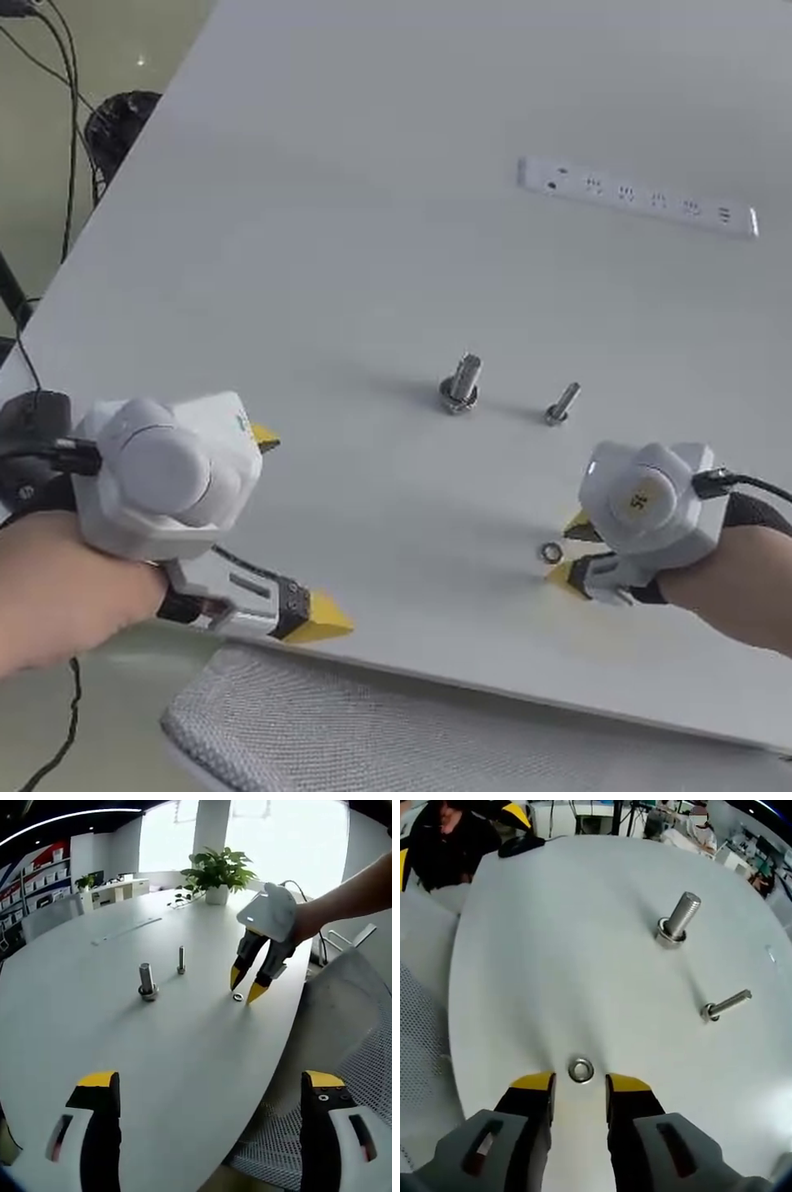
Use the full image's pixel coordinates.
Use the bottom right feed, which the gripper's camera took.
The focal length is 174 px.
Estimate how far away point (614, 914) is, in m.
0.179
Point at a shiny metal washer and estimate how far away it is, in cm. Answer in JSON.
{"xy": [582, 1070], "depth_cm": 12.3}
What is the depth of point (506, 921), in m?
0.179
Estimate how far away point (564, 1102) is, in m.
0.115
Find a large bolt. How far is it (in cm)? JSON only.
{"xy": [680, 914], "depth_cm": 12.3}
